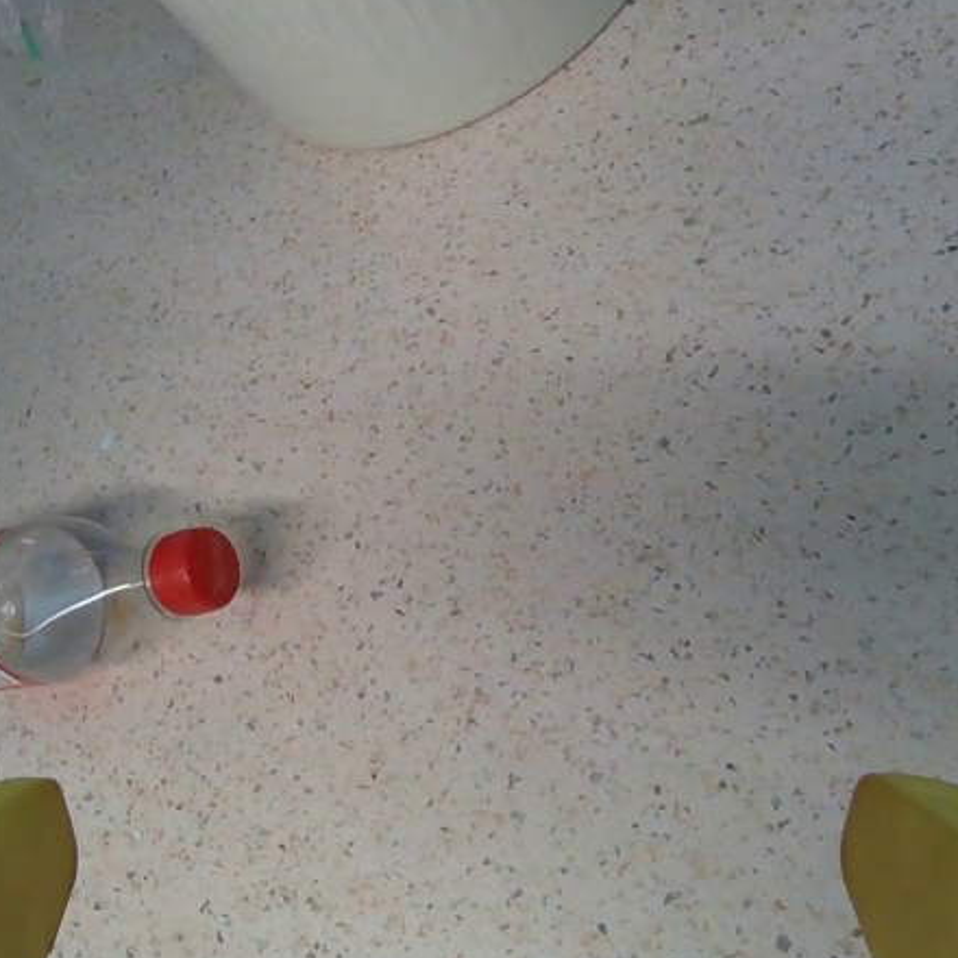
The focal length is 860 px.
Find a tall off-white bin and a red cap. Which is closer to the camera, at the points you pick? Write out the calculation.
Tall off-white bin: pixel (360, 59), depth ≈ 31.9 cm
Red cap: pixel (190, 567), depth ≈ 28.3 cm
Depths: 28.3 < 31.9
Closer to the camera: red cap
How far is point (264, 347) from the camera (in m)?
0.36
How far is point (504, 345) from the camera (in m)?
0.31
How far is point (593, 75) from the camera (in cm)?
33.7
